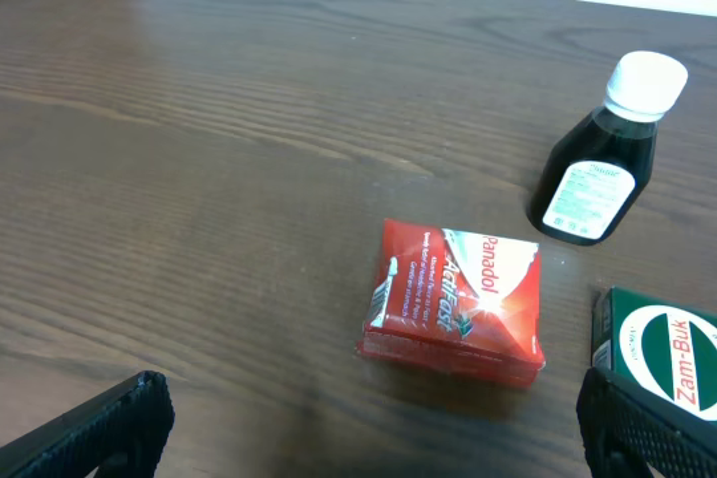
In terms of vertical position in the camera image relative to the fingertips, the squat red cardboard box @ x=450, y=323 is further up.
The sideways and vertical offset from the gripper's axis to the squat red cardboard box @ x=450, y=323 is 4.0 centimetres to the right and 5.1 centimetres down.
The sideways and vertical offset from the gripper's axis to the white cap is 13.1 centimetres to the right and 5.2 centimetres up.
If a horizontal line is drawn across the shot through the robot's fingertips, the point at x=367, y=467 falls below it.
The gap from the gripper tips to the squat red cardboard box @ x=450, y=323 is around 11.2 centimetres.
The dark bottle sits 19.7 centimetres from the gripper's fingertips.
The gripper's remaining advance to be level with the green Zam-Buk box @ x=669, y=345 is 8.8 centimetres.
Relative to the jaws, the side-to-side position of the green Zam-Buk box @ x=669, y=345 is 14.4 centimetres to the right.
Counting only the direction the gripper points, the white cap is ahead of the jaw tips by 13.9 centimetres.
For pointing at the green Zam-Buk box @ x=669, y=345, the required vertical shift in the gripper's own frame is down.
